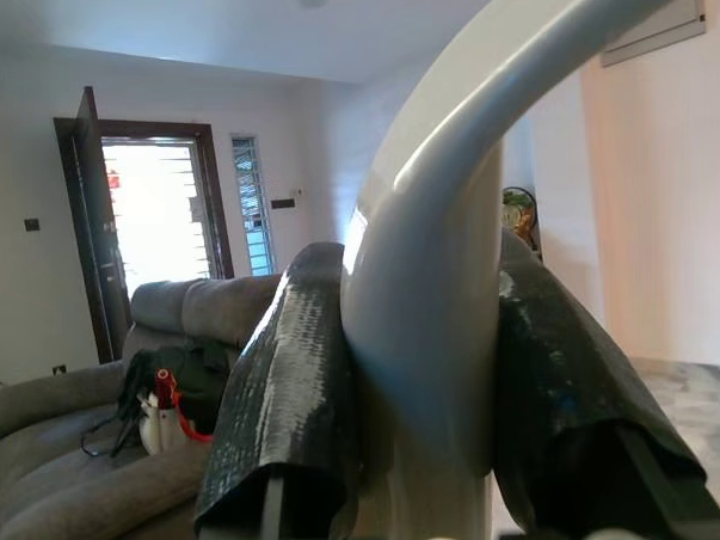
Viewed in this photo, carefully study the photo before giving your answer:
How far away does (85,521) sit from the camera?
93.8 centimetres

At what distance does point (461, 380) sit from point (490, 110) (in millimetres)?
53

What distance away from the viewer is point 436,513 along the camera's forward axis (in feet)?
0.237

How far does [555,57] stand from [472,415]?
65 millimetres

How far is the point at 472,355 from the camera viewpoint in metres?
0.062

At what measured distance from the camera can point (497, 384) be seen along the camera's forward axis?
0.217 ft

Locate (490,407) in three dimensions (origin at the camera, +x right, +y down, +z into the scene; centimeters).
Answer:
(1.8, 1.9, 6.7)

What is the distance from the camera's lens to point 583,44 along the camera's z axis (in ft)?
0.282

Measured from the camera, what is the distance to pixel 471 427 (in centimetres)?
6.8

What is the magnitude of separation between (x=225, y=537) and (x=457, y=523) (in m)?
0.041

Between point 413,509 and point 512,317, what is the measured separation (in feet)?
0.110

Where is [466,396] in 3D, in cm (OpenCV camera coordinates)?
(1.4, 1.7, 6.5)

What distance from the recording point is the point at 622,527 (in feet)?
0.265

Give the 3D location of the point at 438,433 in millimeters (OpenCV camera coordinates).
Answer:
(11, 23, 68)

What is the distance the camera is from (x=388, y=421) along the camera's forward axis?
0.068 meters

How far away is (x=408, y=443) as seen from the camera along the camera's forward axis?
0.227ft
